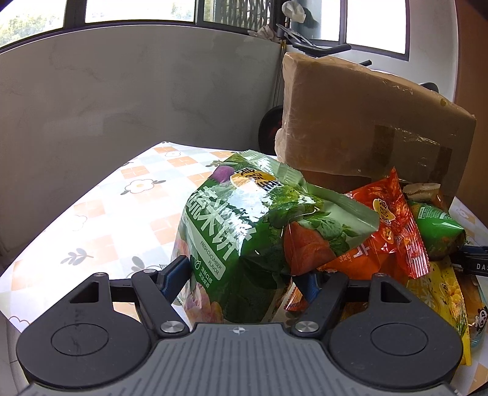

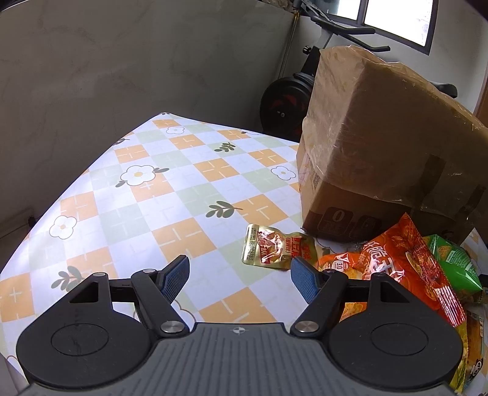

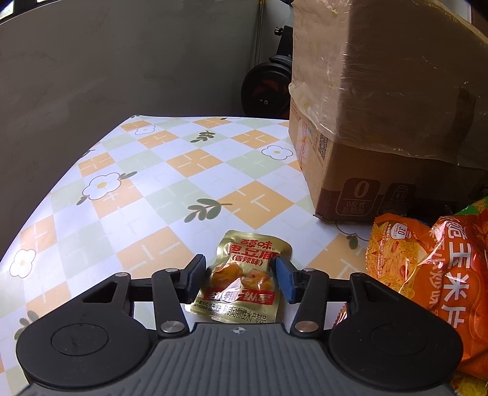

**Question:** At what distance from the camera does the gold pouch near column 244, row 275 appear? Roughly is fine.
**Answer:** I'd estimate 5 in.

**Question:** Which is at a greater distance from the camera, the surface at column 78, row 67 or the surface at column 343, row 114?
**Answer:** The more distant is the surface at column 78, row 67.

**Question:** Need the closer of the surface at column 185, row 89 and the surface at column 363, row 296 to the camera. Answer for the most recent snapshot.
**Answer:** The surface at column 363, row 296, by the look of it.

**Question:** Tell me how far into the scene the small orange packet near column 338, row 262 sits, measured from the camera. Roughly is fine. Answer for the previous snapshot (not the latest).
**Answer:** Roughly 8 in.

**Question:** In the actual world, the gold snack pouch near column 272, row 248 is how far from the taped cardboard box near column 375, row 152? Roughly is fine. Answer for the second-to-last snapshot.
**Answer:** It comes to 6 in.

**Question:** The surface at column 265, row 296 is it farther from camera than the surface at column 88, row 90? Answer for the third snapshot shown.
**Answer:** no

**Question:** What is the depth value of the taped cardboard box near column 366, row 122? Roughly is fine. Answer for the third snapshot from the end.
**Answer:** Roughly 9 in from the viewpoint.

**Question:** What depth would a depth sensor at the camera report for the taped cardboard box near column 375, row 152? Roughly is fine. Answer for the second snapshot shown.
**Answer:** About 7 in.

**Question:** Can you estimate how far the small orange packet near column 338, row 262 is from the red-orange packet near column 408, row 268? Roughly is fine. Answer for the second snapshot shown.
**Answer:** It comes to 3 in.

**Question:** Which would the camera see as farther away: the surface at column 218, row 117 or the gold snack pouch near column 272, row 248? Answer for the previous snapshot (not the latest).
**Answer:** The farther one is the surface at column 218, row 117.

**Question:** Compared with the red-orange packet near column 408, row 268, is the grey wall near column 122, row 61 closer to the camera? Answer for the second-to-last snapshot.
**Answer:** no

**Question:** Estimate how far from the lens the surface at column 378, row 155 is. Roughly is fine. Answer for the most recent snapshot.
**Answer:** Approximately 6 in.

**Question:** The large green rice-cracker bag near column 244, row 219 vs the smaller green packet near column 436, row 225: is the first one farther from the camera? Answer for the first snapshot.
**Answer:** no

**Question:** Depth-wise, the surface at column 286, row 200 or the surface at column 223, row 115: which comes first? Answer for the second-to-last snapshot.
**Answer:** Going with the surface at column 286, row 200.

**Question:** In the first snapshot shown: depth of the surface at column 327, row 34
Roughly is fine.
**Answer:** About 49 in from the camera.

